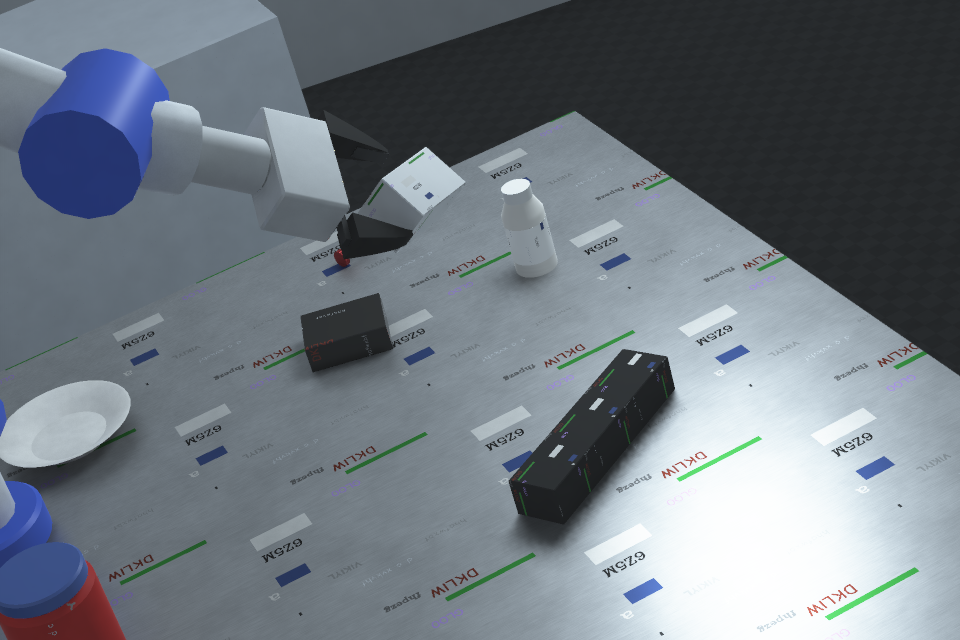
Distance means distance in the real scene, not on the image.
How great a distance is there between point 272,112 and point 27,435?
1.985 ft

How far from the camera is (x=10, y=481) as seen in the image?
1.902m

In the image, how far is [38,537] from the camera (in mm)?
1848

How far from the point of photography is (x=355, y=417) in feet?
6.273

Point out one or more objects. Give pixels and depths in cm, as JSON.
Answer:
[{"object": "box", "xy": [414, 194], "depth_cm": 159.2}]

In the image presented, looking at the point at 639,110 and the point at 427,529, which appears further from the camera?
the point at 639,110

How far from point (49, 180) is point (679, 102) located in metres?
2.874

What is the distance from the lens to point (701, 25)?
448.3cm

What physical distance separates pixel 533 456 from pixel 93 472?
47.9cm

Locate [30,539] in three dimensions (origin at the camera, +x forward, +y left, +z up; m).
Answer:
(1.838, 0.416, -0.203)

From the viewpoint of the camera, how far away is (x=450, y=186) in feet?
5.329

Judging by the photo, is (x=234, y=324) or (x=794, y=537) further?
(x=234, y=324)

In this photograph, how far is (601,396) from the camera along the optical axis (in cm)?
177.4

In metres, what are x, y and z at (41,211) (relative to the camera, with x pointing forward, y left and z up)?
(3.309, 0.730, 0.181)

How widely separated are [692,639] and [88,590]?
0.485 m

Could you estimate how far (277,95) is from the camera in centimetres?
340.7

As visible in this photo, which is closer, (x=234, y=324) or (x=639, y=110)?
(x=234, y=324)

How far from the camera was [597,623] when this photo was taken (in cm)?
158.6
